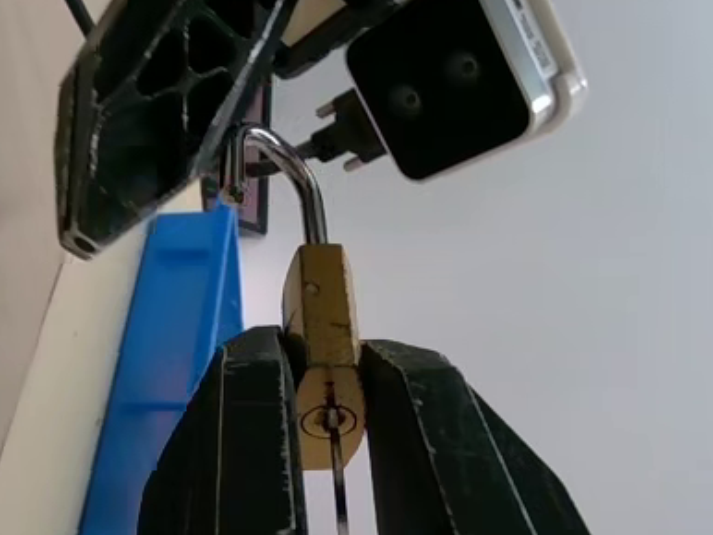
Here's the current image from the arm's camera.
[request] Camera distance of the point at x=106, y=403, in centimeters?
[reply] Around 40.2 centimeters
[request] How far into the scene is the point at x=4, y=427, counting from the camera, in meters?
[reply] Around 0.261 meters
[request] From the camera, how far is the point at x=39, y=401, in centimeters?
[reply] Around 29.7 centimeters
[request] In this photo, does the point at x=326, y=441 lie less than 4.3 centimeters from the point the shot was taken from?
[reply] No
